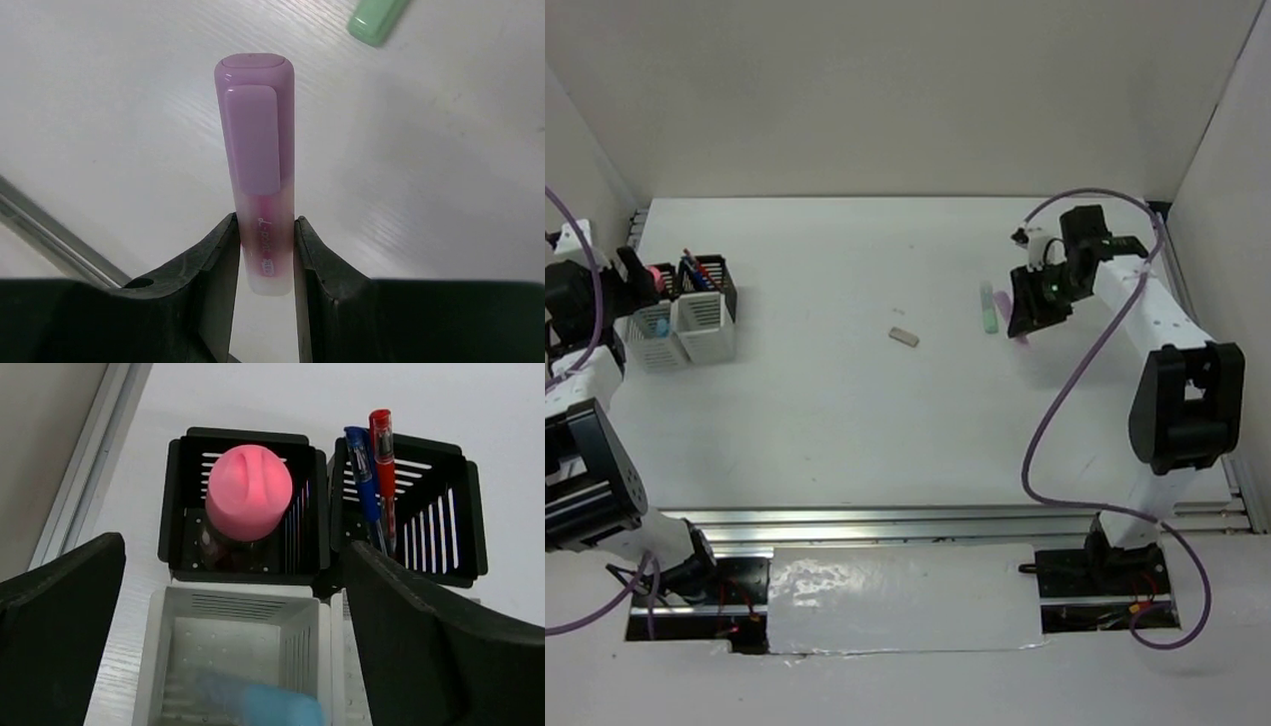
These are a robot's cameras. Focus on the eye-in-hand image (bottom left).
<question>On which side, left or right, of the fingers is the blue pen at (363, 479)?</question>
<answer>Right</answer>
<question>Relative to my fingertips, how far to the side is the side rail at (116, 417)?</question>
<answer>0.112 m left</answer>
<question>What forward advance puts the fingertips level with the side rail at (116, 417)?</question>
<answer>About 0.216 m</answer>
